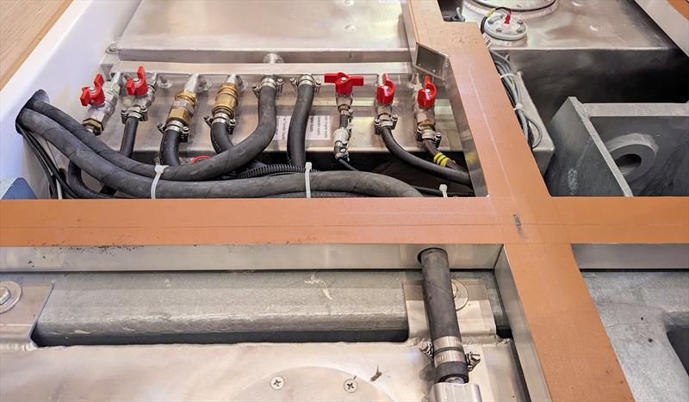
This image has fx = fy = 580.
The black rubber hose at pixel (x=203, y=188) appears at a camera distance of 28in.
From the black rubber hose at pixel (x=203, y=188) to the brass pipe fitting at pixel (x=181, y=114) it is 7in.
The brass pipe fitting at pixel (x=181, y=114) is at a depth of 33in.
